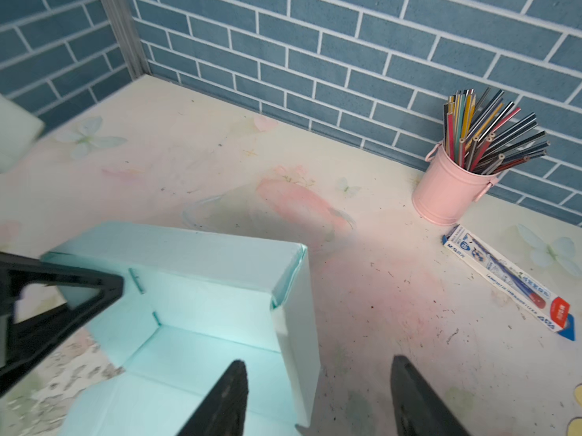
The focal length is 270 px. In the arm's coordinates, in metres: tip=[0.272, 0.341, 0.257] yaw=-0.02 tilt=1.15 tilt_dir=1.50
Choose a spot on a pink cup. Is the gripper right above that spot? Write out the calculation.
Pink cup: pixel (450, 186)
Going straight down, the gripper lands at: (300, 401)
Gap right in the picture ≈ 0.230 m
Gap up in the picture ≈ 0.272 m
Picture right, in the arm's axes = (cos(yaw), sin(yaw)) = (cos(-0.02), sin(-0.02)) = (1.000, -0.020)
Picture up, in the arm's axes = (-sin(yaw), cos(yaw)) = (0.020, 1.000)
Move = gap right × picture right + gap up × picture up = 0.230 × (1.000, -0.020) + 0.272 × (0.020, 1.000) = (0.235, 0.267) m
Goal = tip + move = (0.272, 0.341) + (0.235, 0.267) = (0.507, 0.608) m
Distance to move = √(0.235² + 0.267²) = 0.356 m
Lined up (within 0.02 m)? 0.356 ≥ 0.02, so no
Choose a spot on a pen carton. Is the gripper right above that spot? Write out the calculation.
Pen carton: pixel (505, 275)
Going straight down, the gripper lands at: (300, 401)
Gap right in the picture ≈ 0.320 m
Gap up in the picture ≈ 0.170 m
Picture right, in the arm's axes = (cos(yaw), sin(yaw)) = (cos(-0.02), sin(-0.02)) = (1.000, -0.020)
Picture up, in the arm's axes = (-sin(yaw), cos(yaw)) = (0.020, 1.000)
Move = gap right × picture right + gap up × picture up = 0.320 × (1.000, -0.020) + 0.170 × (0.020, 1.000) = (0.323, 0.164) m
Goal = tip + move = (0.272, 0.341) + (0.323, 0.164) = (0.595, 0.505) m
Distance to move = √(0.323² + 0.164²) = 0.362 m
Lined up (within 0.02 m)? 0.362 ≥ 0.02, so no
